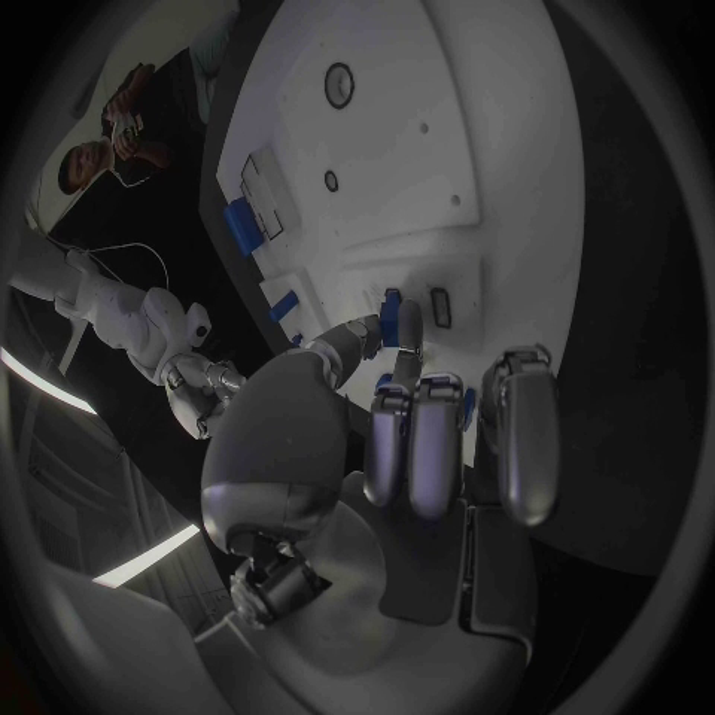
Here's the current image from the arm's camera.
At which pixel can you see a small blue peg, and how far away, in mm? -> (392,316), 126 millimeters
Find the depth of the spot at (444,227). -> 89 millimeters.
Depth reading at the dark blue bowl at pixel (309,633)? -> No dark blue bowl in this image.
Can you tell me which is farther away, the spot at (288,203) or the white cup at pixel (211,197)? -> White cup not visible.
